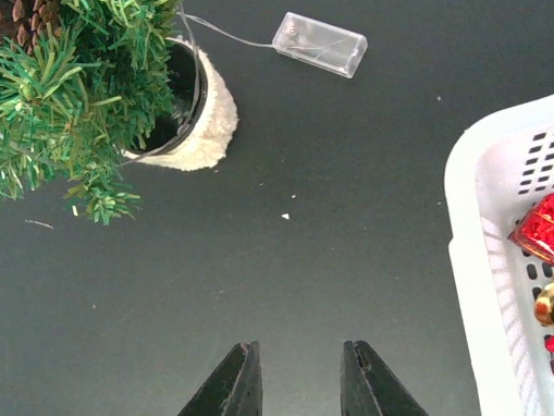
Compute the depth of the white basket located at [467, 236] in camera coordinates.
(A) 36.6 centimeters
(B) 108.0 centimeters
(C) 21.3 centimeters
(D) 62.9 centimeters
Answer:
(C) 21.3 centimeters
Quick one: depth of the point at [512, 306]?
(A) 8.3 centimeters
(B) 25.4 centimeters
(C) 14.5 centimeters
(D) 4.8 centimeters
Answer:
(B) 25.4 centimeters
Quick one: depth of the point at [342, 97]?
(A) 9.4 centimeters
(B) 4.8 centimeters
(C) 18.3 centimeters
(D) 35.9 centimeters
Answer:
(D) 35.9 centimeters
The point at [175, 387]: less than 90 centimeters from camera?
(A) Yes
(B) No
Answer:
(A) Yes
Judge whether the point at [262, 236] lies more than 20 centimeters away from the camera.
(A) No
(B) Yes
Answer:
(B) Yes
